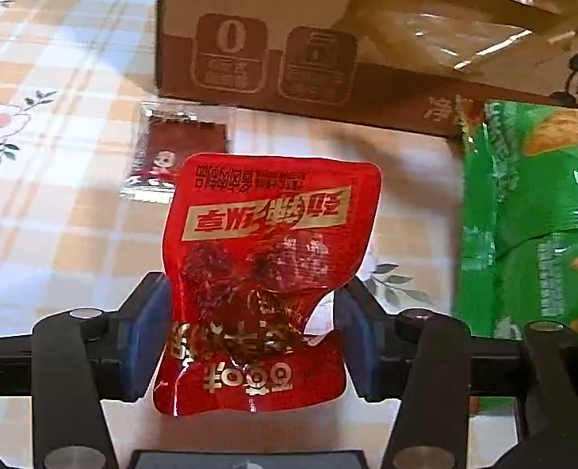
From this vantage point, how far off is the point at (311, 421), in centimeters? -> 18.5 centimeters
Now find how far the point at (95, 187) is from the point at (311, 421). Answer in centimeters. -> 13.6 centimeters
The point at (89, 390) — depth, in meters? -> 0.078 meters
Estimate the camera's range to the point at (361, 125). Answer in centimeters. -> 31.0 centimeters
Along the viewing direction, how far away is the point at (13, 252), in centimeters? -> 21.4 centimeters
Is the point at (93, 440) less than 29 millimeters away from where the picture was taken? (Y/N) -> N
